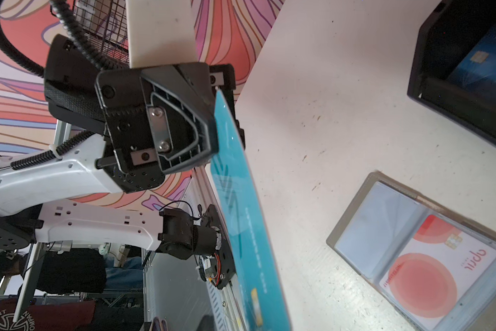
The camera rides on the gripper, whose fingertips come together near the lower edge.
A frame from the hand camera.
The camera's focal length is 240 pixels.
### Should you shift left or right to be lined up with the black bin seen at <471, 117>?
right

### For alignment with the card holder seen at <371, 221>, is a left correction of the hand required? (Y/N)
N

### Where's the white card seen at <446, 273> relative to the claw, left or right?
right

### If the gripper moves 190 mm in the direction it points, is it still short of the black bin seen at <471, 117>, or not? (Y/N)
N

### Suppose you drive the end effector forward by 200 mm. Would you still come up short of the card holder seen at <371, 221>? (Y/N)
N

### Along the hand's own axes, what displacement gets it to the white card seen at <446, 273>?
right by 190 mm, down by 72 mm, forward by 97 mm

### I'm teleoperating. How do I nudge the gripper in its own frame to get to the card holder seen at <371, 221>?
right by 160 mm, down by 69 mm, forward by 172 mm

